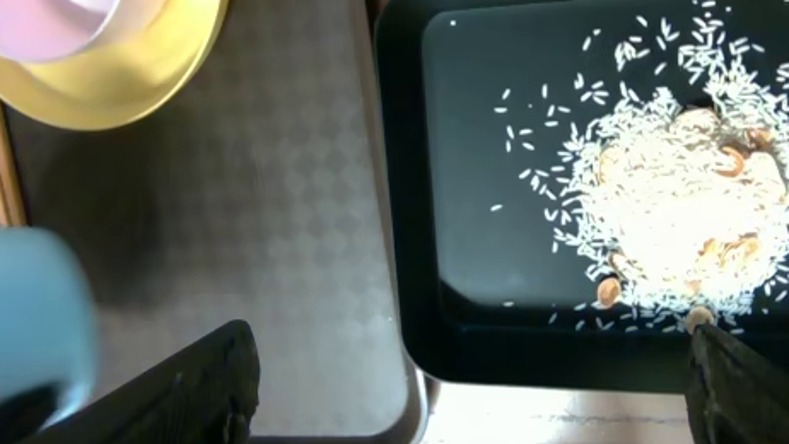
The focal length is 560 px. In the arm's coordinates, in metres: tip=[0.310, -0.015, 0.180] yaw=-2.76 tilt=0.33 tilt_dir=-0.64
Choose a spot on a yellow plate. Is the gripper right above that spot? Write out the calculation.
Yellow plate: at (87, 93)
Spot straight below the gripper: (534, 185)
Gap right in the image ≈ -0.254 m
Gap up in the image ≈ 0.046 m
Image right, in the arm's axes = (cos(yaw), sin(yaw)) = (cos(-2.76), sin(-2.76)) = (-0.928, -0.372)
Image up, in the arm's axes = (-sin(yaw), cos(yaw)) = (0.372, -0.928)
Move = gap right * image right + gap up * image up = -0.254 * (-0.928, -0.372) + 0.046 * (0.372, -0.928) = (0.253, 0.052) m
Goal = tip + move = (0.310, -0.015) + (0.253, 0.052) = (0.563, 0.037) m
Length of the move = sqrt(0.253^2 + 0.052^2) = 0.258 m
Lined up (within 0.02 m)? 0.258 >= 0.02, so no
